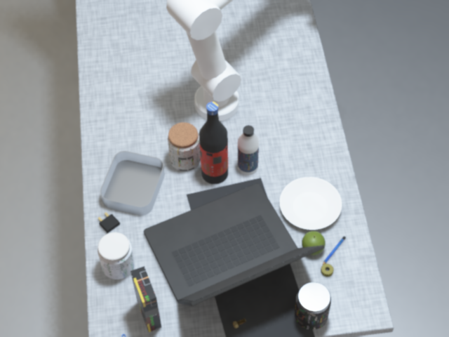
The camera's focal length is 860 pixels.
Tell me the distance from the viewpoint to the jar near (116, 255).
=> 2.15 m
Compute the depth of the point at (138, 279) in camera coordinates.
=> 2.05 m
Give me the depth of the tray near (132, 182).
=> 2.40 m
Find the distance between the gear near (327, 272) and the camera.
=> 2.22 m
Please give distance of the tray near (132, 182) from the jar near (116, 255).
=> 0.31 m
